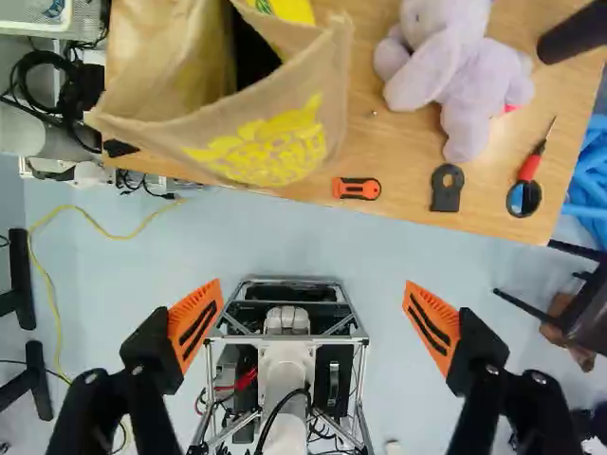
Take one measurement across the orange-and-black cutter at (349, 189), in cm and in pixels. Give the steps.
Physical span ≈ 10.6 cm
Edge pixels: (332, 189), (380, 189)
Span in pixels = 380 - 332 = 48 px
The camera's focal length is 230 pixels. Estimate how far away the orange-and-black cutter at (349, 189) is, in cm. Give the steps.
Depth = focal length × physical span / span in pixels = 230 × 10.6 / 48 = 50.8 cm
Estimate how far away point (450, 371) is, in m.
0.118
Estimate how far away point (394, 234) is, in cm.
126.9
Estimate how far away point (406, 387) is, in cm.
149.2
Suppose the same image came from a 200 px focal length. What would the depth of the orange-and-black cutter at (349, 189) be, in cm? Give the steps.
Depth = focal length × physical span / span in pixels = 200 × 10.6 / 48 = 44.2 cm
